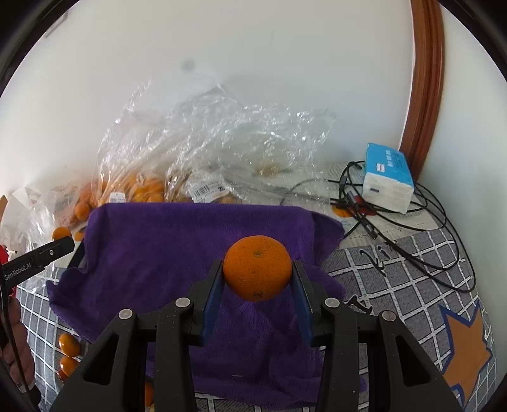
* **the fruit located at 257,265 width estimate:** 3.8cm
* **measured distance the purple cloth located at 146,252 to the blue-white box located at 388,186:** 36.8cm
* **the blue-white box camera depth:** 25.2cm
